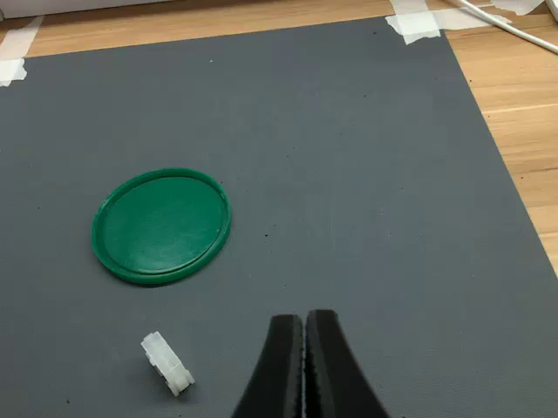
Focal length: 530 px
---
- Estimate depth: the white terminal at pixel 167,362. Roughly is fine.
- 26 cm.
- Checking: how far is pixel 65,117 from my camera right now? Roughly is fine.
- 41 cm.
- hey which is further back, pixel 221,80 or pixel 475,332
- Pixel 221,80.
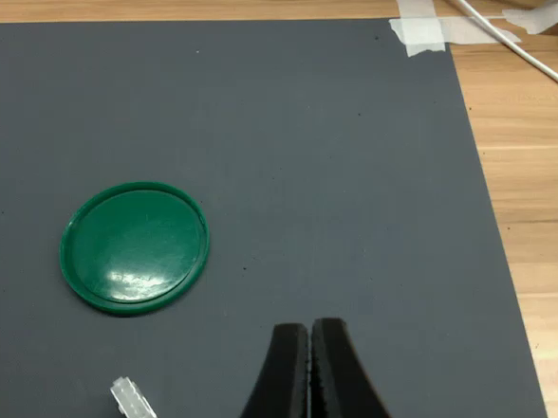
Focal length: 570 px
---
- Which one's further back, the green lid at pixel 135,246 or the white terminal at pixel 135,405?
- The green lid.
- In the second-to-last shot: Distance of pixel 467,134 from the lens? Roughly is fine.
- 36 cm.
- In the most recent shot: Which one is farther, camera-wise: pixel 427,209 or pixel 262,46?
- Pixel 262,46.
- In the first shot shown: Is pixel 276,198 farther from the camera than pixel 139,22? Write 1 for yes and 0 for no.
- 0
